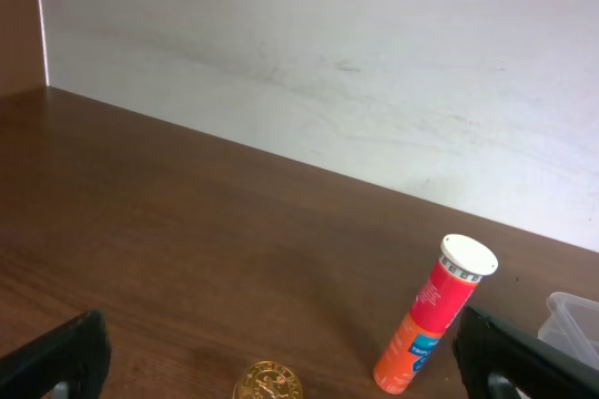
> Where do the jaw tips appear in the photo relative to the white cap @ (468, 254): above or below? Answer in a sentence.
The jaw tips appear below the white cap @ (468, 254) in the photo.
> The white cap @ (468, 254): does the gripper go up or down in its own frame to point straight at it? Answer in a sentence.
In the end effector's frame, the vertical direction toward the white cap @ (468, 254) is down.
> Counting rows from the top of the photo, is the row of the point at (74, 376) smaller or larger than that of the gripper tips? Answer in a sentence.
The row number is larger for the point at (74, 376).
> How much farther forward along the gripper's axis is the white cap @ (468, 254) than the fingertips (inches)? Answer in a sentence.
Counting only the direction the gripper points, the white cap @ (468, 254) is ahead of the jaw tips by 4.2 inches.
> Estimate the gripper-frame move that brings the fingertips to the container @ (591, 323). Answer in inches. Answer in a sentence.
In the end effector's own frame, reaching the container @ (591, 323) takes a move of 9.3 inches right, 5.3 inches down and 5.3 inches forward.
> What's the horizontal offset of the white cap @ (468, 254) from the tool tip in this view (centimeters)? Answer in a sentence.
Centering the tool tip on the white cap @ (468, 254) calls for a sideways translation of 10.9 centimeters right.
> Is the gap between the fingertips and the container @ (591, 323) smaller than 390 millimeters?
Yes
